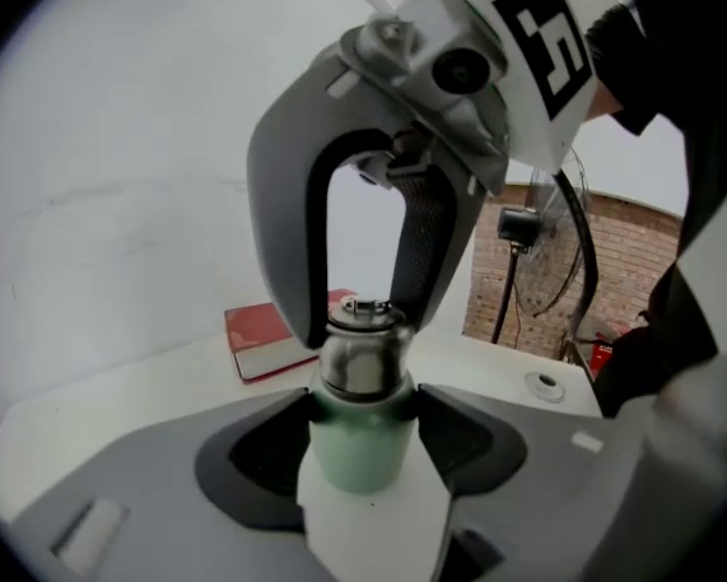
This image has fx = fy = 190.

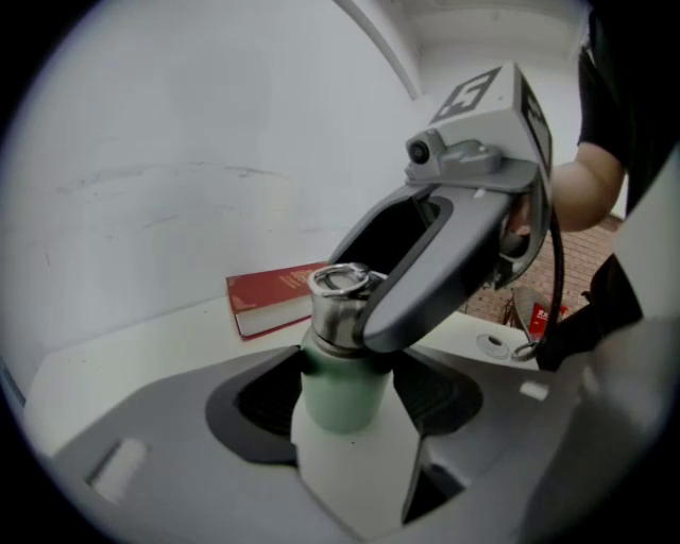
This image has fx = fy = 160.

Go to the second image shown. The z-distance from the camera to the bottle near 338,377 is 95 mm.
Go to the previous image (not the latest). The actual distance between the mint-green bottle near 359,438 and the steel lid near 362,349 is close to 61 mm.
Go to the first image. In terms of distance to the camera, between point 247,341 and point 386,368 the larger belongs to point 247,341.
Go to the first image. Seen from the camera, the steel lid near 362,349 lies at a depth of 96 mm.
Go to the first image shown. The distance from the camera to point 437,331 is 369 mm.
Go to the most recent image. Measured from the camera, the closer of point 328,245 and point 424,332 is point 424,332.
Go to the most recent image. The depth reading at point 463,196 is 65 mm.
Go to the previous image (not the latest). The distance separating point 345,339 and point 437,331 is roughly 319 mm.
